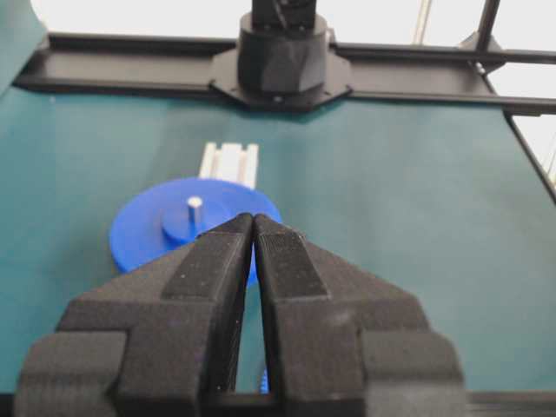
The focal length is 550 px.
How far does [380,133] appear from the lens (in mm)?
653

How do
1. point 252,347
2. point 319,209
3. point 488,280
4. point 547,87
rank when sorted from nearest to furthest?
1. point 252,347
2. point 488,280
3. point 319,209
4. point 547,87

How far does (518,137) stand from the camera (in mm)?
662

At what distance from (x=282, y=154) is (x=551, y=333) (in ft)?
1.039

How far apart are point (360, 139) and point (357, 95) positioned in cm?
9.4

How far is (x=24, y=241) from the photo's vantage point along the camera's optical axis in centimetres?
47.6

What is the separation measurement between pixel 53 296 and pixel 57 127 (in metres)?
0.290

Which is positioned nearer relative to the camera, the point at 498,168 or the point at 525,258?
the point at 525,258

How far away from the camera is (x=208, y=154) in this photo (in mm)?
584

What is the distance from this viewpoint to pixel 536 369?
37.2cm

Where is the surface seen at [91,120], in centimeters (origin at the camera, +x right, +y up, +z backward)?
(-21.2, 10.2, -66.3)

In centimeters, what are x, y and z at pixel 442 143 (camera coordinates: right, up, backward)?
(20.1, 7.1, -63.8)

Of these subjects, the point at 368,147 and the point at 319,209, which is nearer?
the point at 319,209

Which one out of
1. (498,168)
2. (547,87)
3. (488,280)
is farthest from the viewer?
(547,87)

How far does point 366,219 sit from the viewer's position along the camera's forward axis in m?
0.514

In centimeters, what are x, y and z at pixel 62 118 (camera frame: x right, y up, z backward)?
(-24.7, 10.4, -66.4)

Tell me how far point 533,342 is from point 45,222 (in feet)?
1.351

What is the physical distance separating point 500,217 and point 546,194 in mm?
75

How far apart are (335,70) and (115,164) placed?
0.327 meters

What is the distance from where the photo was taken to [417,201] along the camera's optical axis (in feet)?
1.772

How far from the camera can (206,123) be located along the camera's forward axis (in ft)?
2.160

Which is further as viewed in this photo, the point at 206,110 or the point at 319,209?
the point at 206,110

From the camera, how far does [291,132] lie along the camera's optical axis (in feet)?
2.126
